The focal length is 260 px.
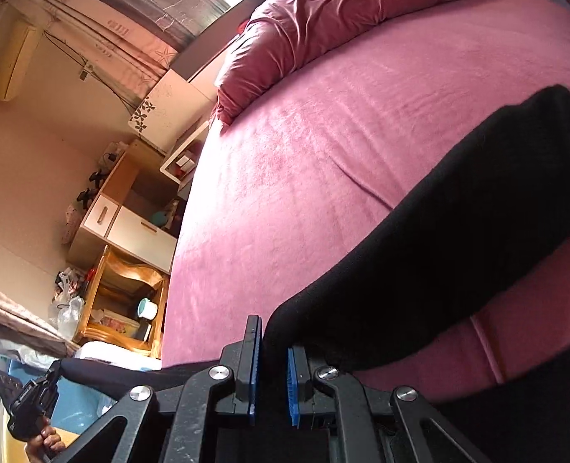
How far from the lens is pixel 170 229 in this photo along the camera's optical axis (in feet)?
5.72

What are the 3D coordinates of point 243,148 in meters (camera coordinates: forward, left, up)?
(0.693, 0.115, 0.234)

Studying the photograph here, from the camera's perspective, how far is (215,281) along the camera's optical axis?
45.4cm

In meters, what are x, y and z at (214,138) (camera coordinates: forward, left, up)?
(0.962, 0.277, 0.380)

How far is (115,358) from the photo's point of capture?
716mm

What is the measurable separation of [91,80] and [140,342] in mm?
1906

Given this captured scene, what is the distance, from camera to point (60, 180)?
1429 millimetres

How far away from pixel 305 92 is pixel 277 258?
0.51 metres

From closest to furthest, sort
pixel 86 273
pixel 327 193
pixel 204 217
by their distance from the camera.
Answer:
1. pixel 327 193
2. pixel 204 217
3. pixel 86 273

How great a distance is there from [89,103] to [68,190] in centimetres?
73.0

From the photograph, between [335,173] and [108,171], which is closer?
[335,173]

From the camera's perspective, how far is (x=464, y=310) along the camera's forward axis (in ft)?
0.56

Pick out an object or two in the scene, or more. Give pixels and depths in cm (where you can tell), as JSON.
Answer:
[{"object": "pink bedspread", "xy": [314, 139], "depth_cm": 48.6}, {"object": "pants", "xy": [460, 230]}]

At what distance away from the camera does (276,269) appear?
36.9 centimetres

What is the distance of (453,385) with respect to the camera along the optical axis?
0.15 meters

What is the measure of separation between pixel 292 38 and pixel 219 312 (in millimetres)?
873

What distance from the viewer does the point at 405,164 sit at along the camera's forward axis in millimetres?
314

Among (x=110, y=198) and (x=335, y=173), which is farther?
(x=110, y=198)
